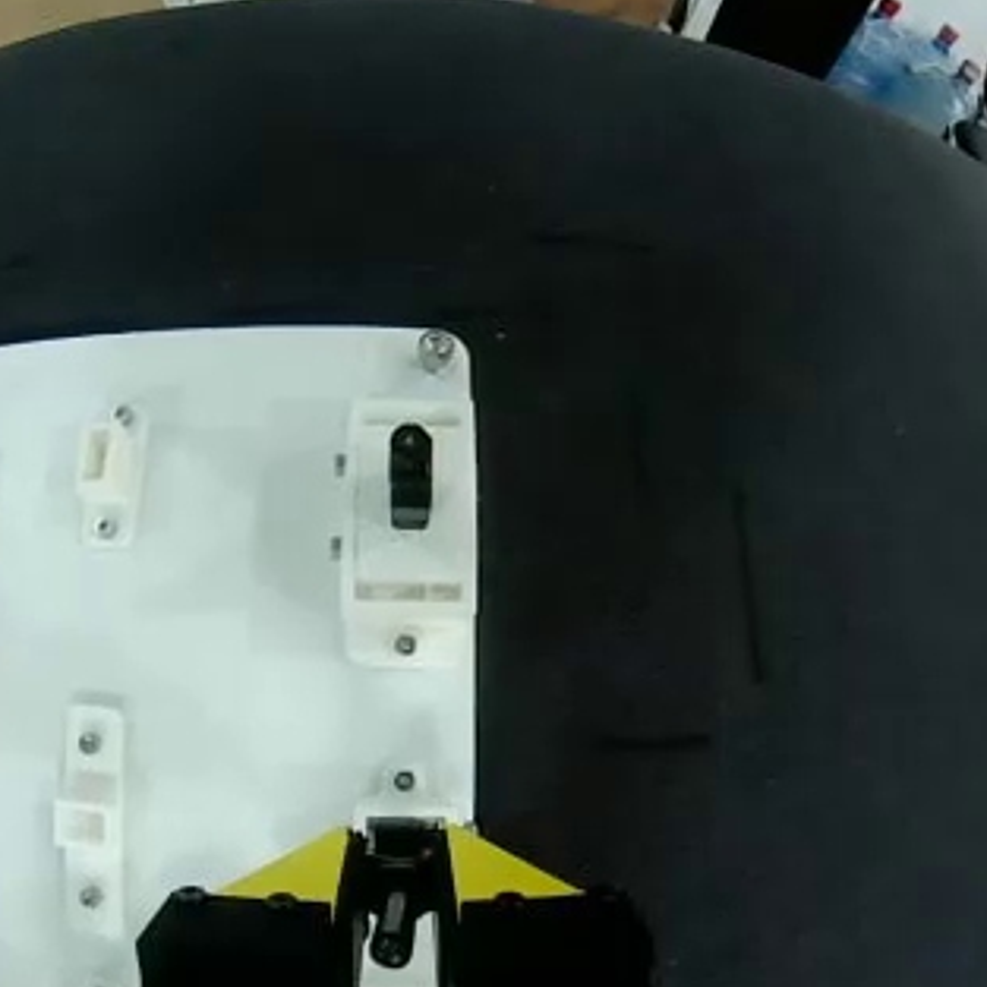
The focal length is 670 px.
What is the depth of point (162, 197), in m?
0.189
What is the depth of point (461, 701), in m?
0.155
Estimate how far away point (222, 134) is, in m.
0.196
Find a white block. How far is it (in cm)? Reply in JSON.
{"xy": [408, 578], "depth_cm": 14.1}
